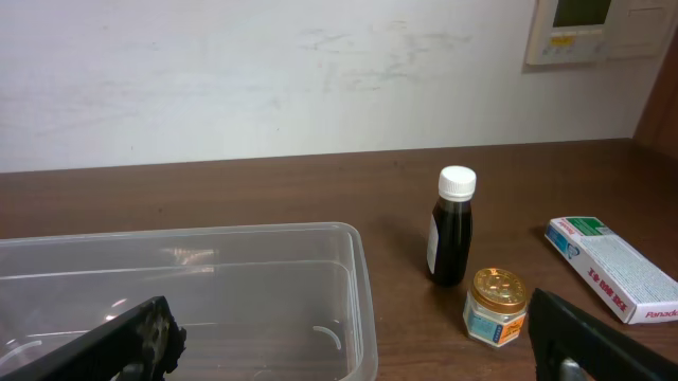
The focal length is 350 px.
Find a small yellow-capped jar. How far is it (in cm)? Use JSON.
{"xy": [495, 297], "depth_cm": 25.6}
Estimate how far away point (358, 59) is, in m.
0.561
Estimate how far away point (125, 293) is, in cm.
29.0
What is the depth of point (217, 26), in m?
0.537
